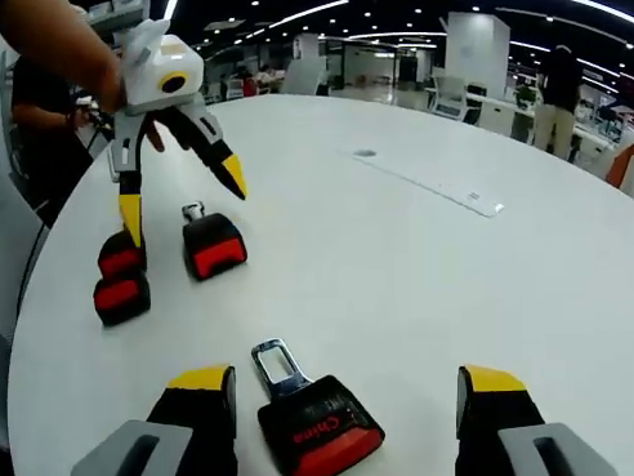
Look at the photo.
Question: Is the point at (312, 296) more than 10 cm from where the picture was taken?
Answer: Yes

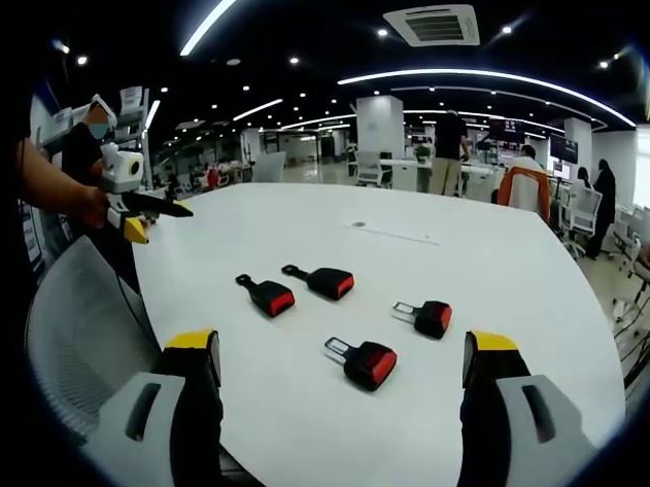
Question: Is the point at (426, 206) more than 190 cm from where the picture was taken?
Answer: No

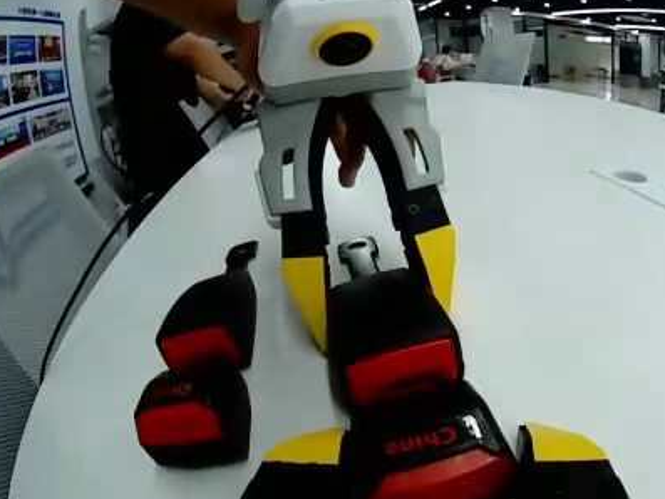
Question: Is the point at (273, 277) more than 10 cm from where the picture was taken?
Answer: Yes

